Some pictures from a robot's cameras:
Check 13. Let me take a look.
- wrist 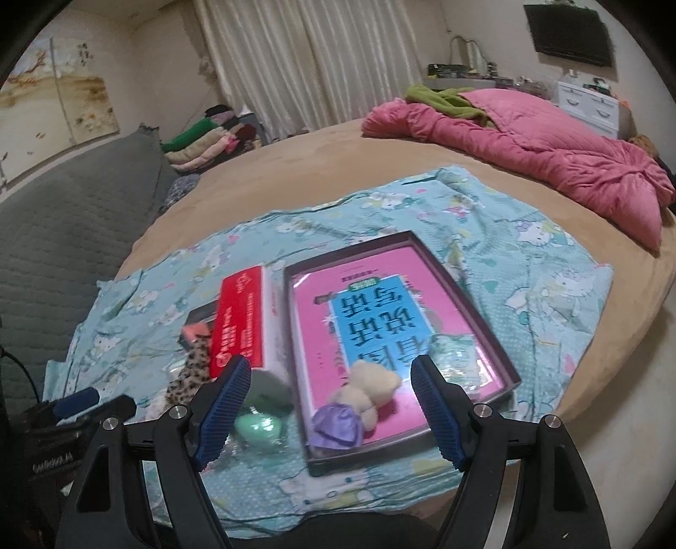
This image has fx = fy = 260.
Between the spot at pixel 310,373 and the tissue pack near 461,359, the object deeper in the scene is the spot at pixel 310,373.
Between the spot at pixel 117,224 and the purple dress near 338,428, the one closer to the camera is the purple dress near 338,428.
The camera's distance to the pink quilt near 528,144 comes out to 49 centimeters.
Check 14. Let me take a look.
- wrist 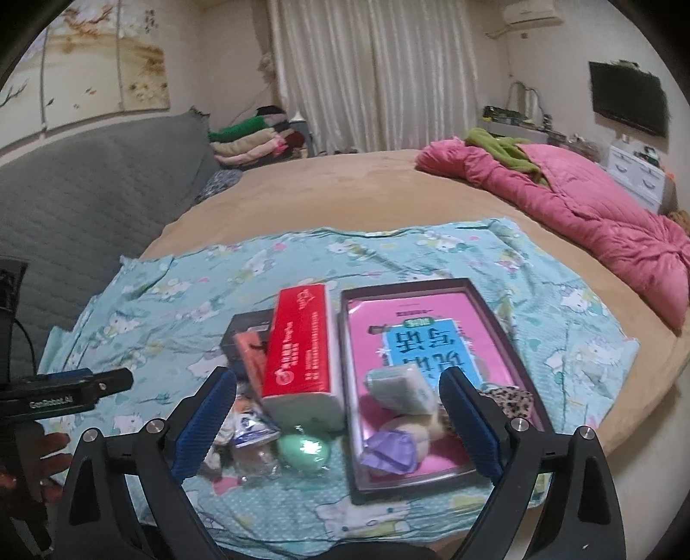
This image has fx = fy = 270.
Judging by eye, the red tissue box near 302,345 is 29 centimeters from the camera.
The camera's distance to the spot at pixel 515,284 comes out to 43 centimeters.
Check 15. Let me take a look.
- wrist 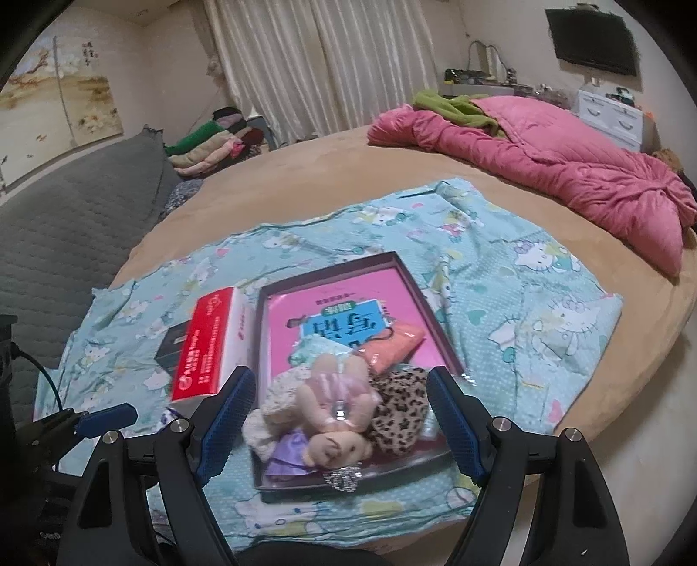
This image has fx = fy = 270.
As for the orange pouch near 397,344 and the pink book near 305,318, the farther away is the pink book.
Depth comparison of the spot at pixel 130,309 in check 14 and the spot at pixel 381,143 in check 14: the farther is the spot at pixel 381,143 in check 14.
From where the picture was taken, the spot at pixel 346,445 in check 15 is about 19 centimeters away.
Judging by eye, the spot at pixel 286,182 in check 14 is 119 centimeters from the camera.
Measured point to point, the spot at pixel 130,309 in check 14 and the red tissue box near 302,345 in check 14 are 52 centimeters apart.
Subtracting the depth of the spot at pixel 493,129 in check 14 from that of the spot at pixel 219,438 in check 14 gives -201 centimeters.
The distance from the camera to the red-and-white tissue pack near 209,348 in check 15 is 28 centimeters.
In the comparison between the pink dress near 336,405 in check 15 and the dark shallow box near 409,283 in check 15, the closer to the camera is the pink dress.
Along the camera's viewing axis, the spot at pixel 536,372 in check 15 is 24 centimeters out.
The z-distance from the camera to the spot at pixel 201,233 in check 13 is 74 centimeters.
